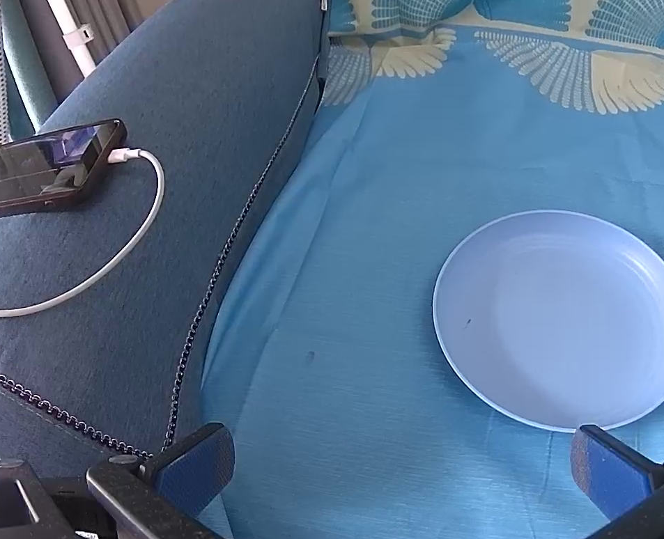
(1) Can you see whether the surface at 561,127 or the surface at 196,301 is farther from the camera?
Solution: the surface at 561,127
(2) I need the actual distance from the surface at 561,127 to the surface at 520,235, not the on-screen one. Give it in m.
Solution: roughly 0.173 meters
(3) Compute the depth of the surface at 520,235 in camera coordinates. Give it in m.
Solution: roughly 0.395 meters
